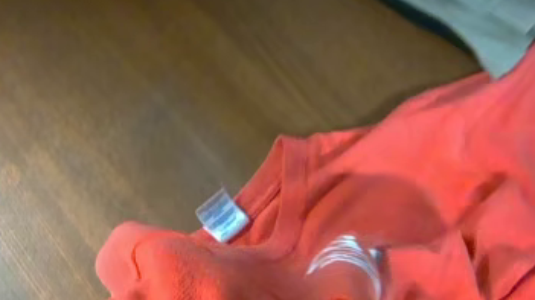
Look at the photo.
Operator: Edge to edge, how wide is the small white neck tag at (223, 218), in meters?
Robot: Just about 0.035 m.
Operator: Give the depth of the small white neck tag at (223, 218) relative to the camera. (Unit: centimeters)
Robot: Close to 41.5 cm.
